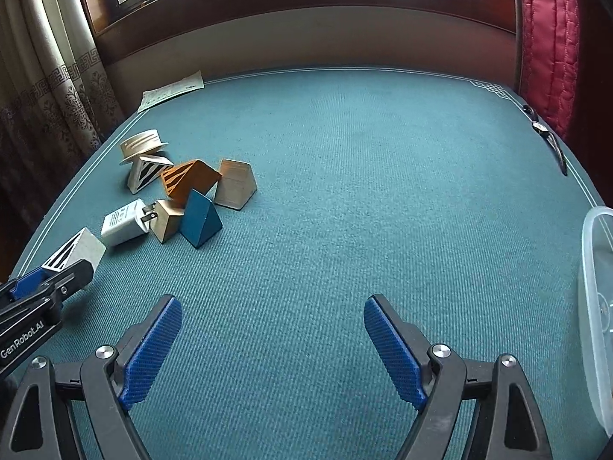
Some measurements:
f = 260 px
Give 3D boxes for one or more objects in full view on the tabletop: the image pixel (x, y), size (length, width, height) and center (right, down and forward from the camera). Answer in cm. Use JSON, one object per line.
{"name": "blue triangular block", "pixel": [200, 220], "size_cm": [3.0, 2.9, 2.5], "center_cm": [-8.4, -0.7, 18.9]}

